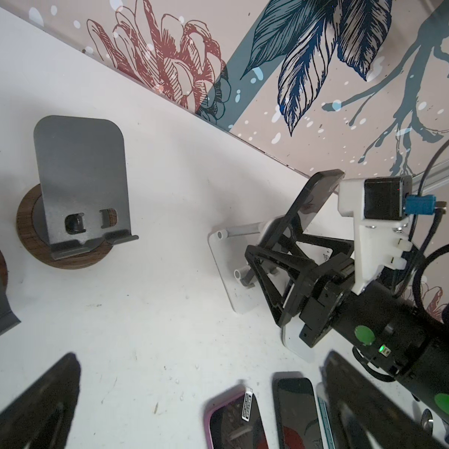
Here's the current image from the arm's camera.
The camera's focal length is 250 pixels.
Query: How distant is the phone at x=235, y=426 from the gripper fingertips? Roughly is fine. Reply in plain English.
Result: The gap between the jaw tips and the phone at x=235, y=426 is about 23cm.
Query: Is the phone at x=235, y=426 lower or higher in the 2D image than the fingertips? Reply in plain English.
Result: In the 2D image, the phone at x=235, y=426 appears lower than the fingertips.
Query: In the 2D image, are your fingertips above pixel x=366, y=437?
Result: Yes.
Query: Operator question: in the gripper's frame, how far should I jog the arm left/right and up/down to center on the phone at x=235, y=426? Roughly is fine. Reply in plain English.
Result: The in-plane displacement from the gripper axis to the phone at x=235, y=426 amounts to 4cm right and 21cm down.
